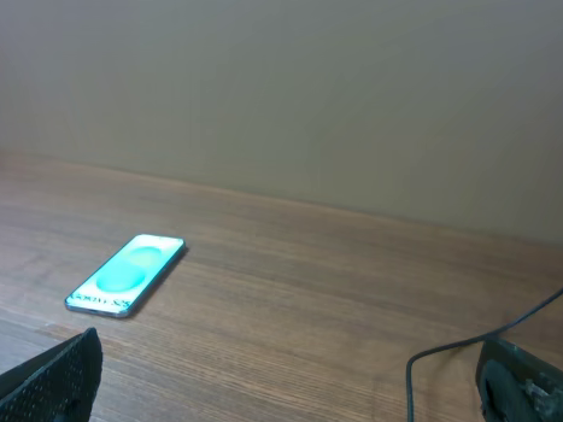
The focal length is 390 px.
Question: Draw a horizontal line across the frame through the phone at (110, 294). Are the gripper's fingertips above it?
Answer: nope

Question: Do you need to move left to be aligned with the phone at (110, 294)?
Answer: yep

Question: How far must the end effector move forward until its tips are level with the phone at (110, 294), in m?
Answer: 0.245

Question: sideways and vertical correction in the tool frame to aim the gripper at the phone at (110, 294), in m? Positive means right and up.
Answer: [-0.181, -0.166]

